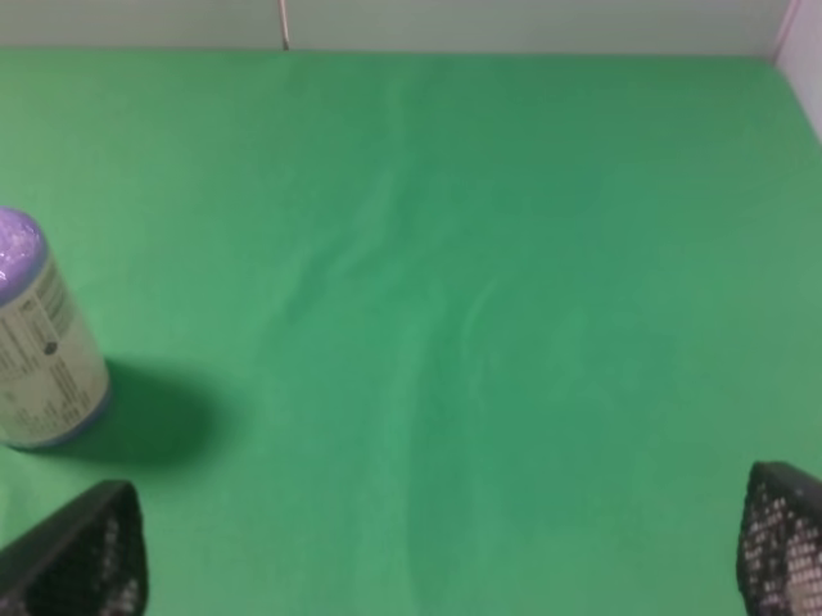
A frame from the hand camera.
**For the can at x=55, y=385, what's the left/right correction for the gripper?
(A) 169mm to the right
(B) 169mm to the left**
B

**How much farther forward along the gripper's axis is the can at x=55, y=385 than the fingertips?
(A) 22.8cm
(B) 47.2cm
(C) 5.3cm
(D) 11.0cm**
A

